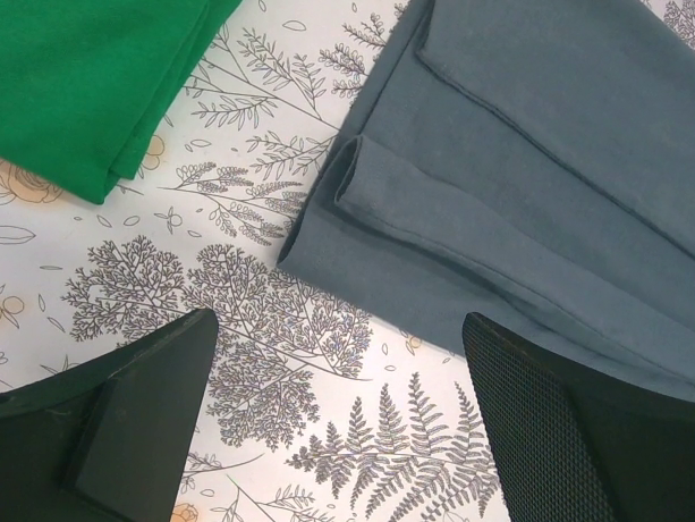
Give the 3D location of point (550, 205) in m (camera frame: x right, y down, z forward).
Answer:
(0.125, -0.034, 0.275)

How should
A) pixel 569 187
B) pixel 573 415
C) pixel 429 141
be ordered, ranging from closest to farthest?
1. pixel 573 415
2. pixel 429 141
3. pixel 569 187

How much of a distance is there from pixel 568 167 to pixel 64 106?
10.64 inches

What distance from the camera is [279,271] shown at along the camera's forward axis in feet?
0.764

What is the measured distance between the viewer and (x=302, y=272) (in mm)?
227

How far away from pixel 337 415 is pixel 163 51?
0.200m

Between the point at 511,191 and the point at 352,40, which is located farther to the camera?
the point at 511,191

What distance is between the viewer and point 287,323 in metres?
0.237

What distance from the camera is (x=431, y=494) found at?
274 mm

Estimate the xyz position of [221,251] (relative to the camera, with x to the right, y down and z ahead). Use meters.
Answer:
(-0.064, -0.005, 0.224)

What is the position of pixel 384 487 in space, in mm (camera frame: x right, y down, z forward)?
(22, 136, 264)

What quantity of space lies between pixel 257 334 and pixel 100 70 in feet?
0.455

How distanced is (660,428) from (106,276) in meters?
0.218

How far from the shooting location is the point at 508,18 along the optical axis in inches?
10.08

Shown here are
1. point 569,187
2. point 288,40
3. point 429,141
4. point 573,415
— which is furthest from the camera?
point 569,187

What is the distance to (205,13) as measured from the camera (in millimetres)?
193

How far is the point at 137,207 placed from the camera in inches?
8.28

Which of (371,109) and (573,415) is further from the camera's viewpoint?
(371,109)

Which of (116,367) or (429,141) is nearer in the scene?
(116,367)

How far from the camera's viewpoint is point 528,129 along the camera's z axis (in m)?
0.264

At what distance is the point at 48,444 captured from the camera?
0.065m

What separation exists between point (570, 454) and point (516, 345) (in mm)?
33

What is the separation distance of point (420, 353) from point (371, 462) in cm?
7.0
